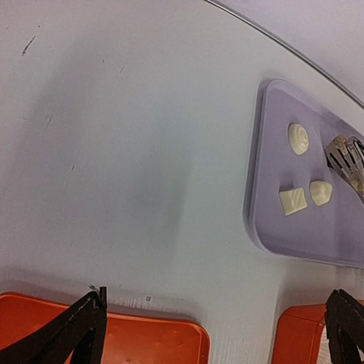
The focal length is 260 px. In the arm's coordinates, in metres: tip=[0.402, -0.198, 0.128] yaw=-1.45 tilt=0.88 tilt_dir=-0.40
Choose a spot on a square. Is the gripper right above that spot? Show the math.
Square: at (292, 201)
Going straight down, the gripper lands at: (140, 279)
Error right in the picture ≈ 0.155 m
Error up in the picture ≈ 0.078 m
Picture right, in the arm's axes = (cos(yaw), sin(yaw)) = (cos(-1.45), sin(-1.45)) = (0.121, -0.993)
Picture up, in the arm's axes = (-sin(yaw), cos(yaw)) = (0.993, 0.121)
Move = error right × picture right + error up × picture up = 0.155 × (0.121, -0.993) + 0.078 × (0.993, 0.121) = (0.096, -0.144) m
Goal = tip + move = (0.402, -0.198) + (0.096, -0.144) = (0.498, -0.342) m
Distance to move = √(0.096² + (-0.144)²) = 0.173 m
Lined up (within 0.02 m)? 0.173 ≥ 0.02, so no
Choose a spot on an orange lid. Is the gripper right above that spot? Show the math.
Orange lid: at (144, 341)
Going straight down, the gripper lands at: (140, 279)
Error right in the picture ≈ 0.004 m
Error up in the picture ≈ -0.054 m
Picture right, in the arm's axes = (cos(yaw), sin(yaw)) = (cos(-1.45), sin(-1.45)) = (0.121, -0.993)
Picture up, in the arm's axes = (-sin(yaw), cos(yaw)) = (0.993, 0.121)
Move = error right × picture right + error up × picture up = 0.004 × (0.121, -0.993) + (-0.054) × (0.993, 0.121) = (-0.053, -0.011) m
Goal = tip + move = (0.402, -0.198) + (-0.053, -0.011) = (0.349, -0.209) m
Distance to move = √((-0.053)² + (-0.011)²) = 0.054 m
Lined up (within 0.02 m)? 0.054 ≥ 0.02, so no
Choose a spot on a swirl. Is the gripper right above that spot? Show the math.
Swirl: at (299, 138)
Going straight down, the gripper lands at: (140, 279)
Error right in the picture ≈ 0.177 m
Error up in the picture ≈ 0.159 m
Picture right, in the arm's axes = (cos(yaw), sin(yaw)) = (cos(-1.45), sin(-1.45)) = (0.121, -0.993)
Picture up, in the arm's axes = (-sin(yaw), cos(yaw)) = (0.993, 0.121)
Move = error right × picture right + error up × picture up = 0.177 × (0.121, -0.993) + 0.159 × (0.993, 0.121) = (0.179, -0.157) m
Goal = tip + move = (0.402, -0.198) + (0.179, -0.157) = (0.581, -0.355) m
Distance to move = √(0.179² + (-0.157)²) = 0.238 m
Lined up (within 0.02 m)? 0.238 ≥ 0.02, so no
